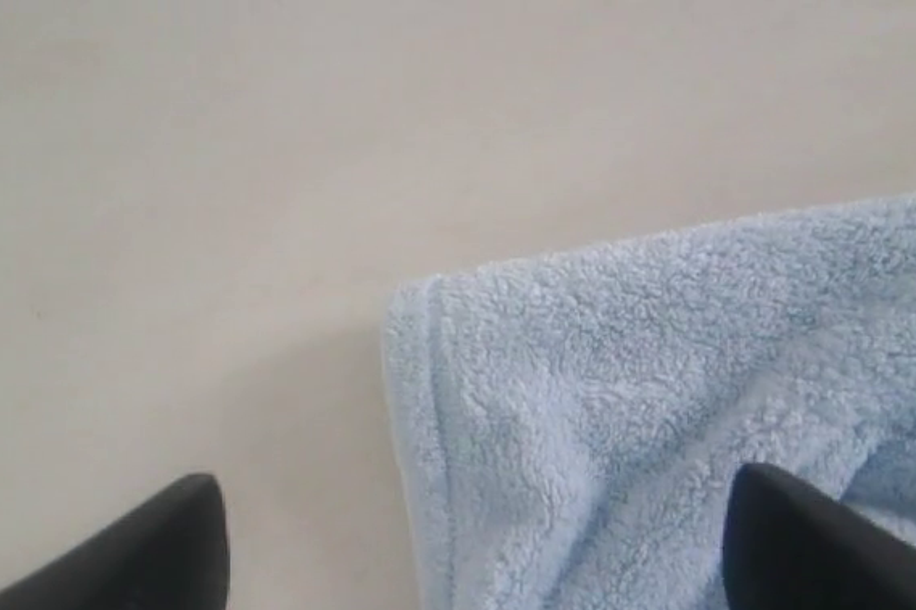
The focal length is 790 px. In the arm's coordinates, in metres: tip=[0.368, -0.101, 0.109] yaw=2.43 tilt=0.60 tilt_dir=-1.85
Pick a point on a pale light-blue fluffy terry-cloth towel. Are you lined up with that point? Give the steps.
Pale light-blue fluffy terry-cloth towel: at (585, 395)
Spot straight below the gripper: (589, 532)
Offset right in the picture ≈ -0.001 m
Offset up in the picture ≈ 0.039 m
Picture right, in the arm's axes = (cos(yaw), sin(yaw)) = (cos(2.43), sin(2.43)) = (-0.757, 0.653)
Picture up, in the arm's axes = (-sin(yaw), cos(yaw)) = (-0.653, -0.757)
Move = offset right × picture right + offset up × picture up = -0.001 × (-0.757, 0.653) + 0.039 × (-0.653, -0.757) = (-0.025, -0.030) m
New position = tip + move = (0.368, -0.101) + (-0.025, -0.030) = (0.343, -0.131) m
Distance to move = √((-0.025)² + (-0.030)²) = 0.039 m
Lined up (within 0.02 m)? 0.039 ≥ 0.02, so no
